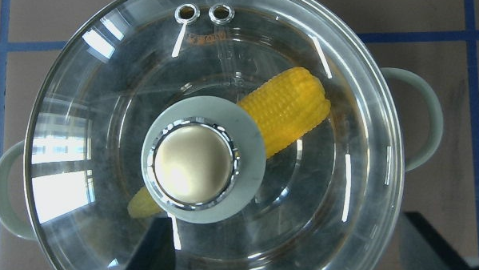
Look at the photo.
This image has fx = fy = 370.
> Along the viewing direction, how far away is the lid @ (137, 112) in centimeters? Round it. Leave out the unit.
31
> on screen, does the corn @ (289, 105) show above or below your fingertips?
above
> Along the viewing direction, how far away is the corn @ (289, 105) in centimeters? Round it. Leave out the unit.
28
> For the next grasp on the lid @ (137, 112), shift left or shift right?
left
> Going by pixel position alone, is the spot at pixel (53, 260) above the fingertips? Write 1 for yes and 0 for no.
0
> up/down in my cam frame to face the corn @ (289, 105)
up
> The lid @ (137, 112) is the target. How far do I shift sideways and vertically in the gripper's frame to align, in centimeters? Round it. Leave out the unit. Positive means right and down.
[-11, -2]
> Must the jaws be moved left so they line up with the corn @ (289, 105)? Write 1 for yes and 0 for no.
0
